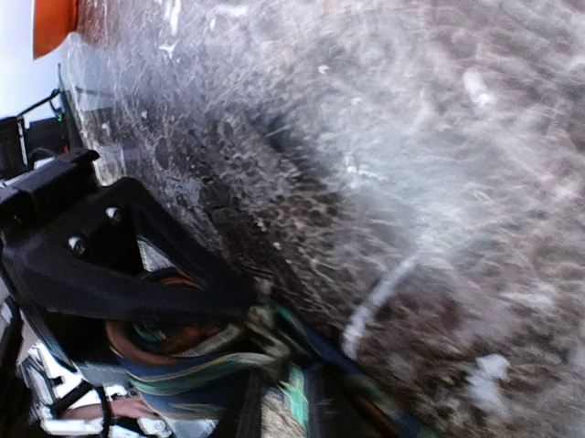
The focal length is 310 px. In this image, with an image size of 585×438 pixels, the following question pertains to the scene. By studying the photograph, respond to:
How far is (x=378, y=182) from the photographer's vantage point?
0.213ft

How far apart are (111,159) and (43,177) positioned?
5.22 inches

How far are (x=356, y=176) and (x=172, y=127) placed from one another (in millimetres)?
94

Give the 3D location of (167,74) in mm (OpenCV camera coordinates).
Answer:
(-51, -64, 121)

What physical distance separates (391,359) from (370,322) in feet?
0.040

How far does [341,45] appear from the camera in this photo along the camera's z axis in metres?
0.061

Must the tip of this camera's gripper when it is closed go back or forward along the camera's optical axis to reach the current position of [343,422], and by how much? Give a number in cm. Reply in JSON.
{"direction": "back", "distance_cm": 3.2}

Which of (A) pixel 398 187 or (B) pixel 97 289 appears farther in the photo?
(B) pixel 97 289

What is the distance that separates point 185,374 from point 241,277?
39 millimetres

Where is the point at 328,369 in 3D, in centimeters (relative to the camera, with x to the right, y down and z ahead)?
(1.4, 4.8, 9.3)

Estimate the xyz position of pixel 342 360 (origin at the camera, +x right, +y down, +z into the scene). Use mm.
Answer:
(18, 44, 89)

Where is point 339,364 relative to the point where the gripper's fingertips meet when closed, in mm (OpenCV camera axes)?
(17, -7, -4)

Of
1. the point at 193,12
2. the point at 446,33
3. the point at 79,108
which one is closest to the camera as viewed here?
the point at 446,33

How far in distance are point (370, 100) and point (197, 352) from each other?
0.087m

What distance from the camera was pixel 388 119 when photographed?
59mm

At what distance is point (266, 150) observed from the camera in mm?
88

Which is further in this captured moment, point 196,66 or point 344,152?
point 196,66

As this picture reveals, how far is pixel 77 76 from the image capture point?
293 millimetres

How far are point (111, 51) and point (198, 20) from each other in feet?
0.433

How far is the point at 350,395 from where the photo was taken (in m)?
0.089

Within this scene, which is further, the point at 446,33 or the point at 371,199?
the point at 371,199

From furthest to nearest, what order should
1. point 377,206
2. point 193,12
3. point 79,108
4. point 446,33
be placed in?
point 79,108
point 193,12
point 377,206
point 446,33

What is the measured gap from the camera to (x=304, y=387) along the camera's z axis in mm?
91

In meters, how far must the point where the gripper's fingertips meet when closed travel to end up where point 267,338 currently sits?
0.015

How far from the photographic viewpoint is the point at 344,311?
3.26 inches

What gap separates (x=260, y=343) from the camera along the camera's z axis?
0.097m

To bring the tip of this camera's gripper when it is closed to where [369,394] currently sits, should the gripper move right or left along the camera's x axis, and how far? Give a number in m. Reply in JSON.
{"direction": "right", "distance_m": 0.026}
